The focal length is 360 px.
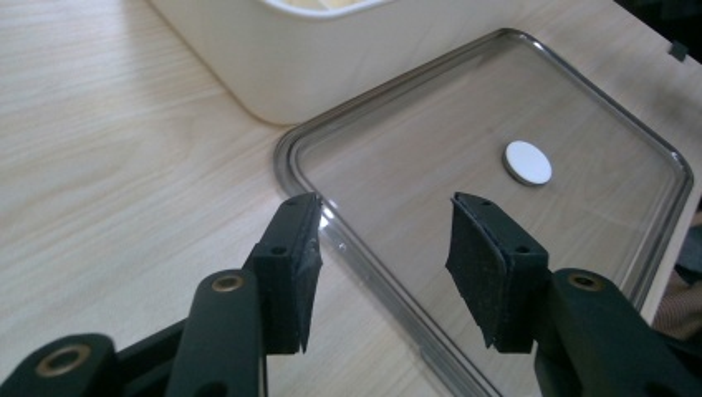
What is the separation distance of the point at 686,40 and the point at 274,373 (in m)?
0.629

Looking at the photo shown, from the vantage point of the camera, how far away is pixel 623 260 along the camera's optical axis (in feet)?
0.766

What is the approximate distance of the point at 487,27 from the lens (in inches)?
12.16

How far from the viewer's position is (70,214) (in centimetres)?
15.4

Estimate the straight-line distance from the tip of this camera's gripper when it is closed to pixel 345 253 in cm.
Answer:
7.1

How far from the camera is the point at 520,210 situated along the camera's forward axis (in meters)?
0.229

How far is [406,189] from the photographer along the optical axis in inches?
8.32

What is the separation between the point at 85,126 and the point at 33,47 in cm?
6.0

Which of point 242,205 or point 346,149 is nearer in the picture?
point 242,205

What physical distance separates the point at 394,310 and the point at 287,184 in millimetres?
84

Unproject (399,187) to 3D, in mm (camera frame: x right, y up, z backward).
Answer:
(28, 6, -211)

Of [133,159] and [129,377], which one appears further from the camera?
[133,159]

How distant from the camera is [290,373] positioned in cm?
14.7

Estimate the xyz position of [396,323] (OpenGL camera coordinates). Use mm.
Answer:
(21, -59, -170)

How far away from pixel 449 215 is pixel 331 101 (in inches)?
3.79

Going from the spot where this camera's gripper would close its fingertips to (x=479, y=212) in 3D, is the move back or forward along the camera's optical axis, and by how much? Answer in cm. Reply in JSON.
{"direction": "back", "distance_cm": 2.4}

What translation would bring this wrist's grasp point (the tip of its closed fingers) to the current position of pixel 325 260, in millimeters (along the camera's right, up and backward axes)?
(-22, -23, -62)

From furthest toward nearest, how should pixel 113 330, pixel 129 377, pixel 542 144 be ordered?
pixel 542 144 > pixel 113 330 > pixel 129 377

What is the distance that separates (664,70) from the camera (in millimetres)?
407

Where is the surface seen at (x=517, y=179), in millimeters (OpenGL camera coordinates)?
(112, 13, -242)

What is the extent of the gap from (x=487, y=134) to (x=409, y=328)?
156mm

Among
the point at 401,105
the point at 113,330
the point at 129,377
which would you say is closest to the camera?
the point at 129,377

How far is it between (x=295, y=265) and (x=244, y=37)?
0.421 ft

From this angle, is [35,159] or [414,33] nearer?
[35,159]

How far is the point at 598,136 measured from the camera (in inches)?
11.75

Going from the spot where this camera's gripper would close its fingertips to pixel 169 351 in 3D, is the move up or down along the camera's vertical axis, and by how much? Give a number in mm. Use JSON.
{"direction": "down", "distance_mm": 20}

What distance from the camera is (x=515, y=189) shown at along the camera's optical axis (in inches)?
9.36
